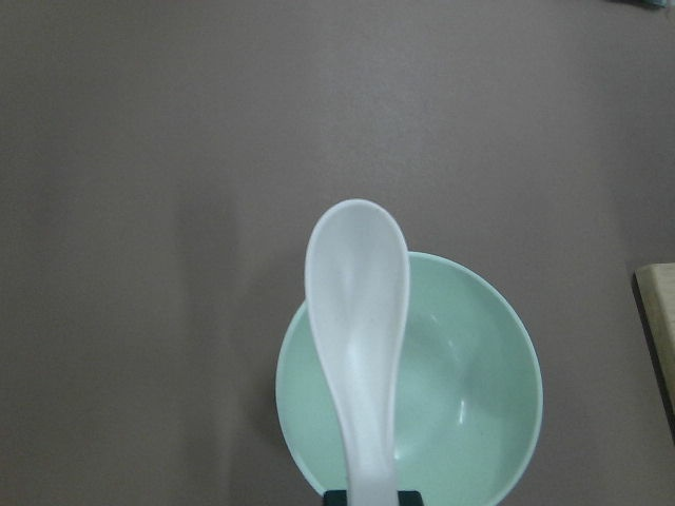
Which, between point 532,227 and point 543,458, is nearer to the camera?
point 543,458

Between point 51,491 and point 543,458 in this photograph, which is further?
point 543,458

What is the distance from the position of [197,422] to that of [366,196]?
17.3cm

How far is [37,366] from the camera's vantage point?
262mm

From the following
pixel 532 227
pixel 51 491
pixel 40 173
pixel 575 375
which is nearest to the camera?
pixel 51 491

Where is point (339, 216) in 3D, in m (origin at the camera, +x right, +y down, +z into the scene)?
(0.000, -0.014, 0.178)

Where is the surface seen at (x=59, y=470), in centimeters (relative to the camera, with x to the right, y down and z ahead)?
(-14.2, 10.9, 24.9)

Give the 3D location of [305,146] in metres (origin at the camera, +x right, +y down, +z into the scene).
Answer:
(-0.022, -0.075, 0.332)

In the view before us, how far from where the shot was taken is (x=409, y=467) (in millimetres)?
268

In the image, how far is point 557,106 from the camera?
382 mm

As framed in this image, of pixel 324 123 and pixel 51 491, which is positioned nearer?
pixel 51 491

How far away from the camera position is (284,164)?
325 millimetres

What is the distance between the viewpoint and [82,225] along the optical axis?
0.289 meters

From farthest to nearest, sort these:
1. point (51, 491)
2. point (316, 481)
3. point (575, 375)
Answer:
1. point (575, 375)
2. point (51, 491)
3. point (316, 481)

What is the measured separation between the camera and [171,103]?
1.063 feet

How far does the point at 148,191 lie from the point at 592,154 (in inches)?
12.65

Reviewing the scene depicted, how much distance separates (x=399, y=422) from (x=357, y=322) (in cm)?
13.9

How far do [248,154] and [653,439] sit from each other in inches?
12.54

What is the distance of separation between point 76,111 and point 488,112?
0.937ft

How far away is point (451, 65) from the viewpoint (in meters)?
0.377

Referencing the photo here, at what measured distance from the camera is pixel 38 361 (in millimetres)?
263

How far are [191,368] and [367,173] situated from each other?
0.168m

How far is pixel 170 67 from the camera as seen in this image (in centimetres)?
33.2
